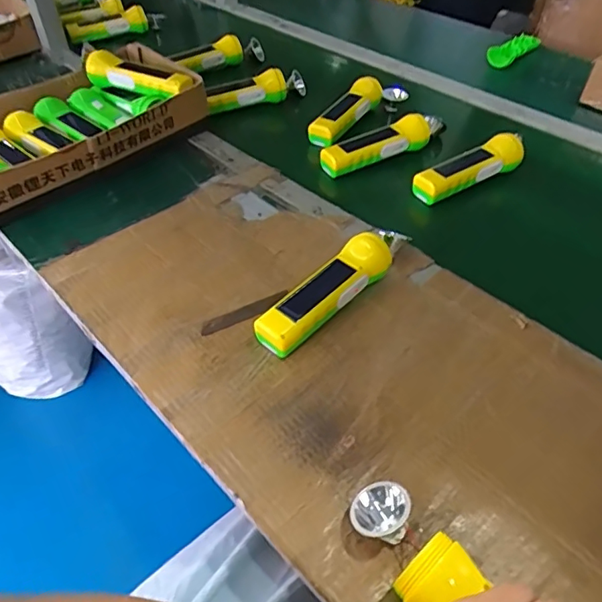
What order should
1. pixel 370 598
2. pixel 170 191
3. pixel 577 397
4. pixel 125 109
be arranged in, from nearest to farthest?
1. pixel 370 598
2. pixel 577 397
3. pixel 170 191
4. pixel 125 109

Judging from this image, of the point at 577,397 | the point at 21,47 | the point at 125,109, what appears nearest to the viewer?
the point at 577,397

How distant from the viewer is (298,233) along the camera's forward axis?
62.9 cm

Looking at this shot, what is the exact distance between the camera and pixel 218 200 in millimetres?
682

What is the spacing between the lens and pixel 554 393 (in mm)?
476

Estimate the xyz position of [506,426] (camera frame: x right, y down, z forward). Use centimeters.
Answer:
(17.9, 10.9, 45.2)

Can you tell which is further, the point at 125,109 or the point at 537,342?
the point at 125,109

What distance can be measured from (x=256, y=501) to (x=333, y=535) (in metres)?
0.065

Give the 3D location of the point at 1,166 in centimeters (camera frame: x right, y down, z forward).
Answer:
(-35.6, -16.0, 61.9)

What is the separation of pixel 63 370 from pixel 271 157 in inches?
29.85

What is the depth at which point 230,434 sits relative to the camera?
44.3cm

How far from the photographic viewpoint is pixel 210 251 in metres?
0.611

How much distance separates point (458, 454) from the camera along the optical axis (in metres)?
0.434

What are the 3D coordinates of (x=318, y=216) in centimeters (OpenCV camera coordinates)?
(2.2, -10.8, 66.0)

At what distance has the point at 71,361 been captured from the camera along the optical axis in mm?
1290

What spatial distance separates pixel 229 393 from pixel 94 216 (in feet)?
1.135

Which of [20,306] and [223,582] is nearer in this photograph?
[223,582]

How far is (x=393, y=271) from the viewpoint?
584mm

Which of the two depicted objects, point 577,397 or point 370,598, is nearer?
point 370,598

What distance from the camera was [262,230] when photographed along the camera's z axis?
0.646m

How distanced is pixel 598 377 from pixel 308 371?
10.71 inches

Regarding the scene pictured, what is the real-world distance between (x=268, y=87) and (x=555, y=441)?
2.278 ft

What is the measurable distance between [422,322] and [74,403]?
107.8cm
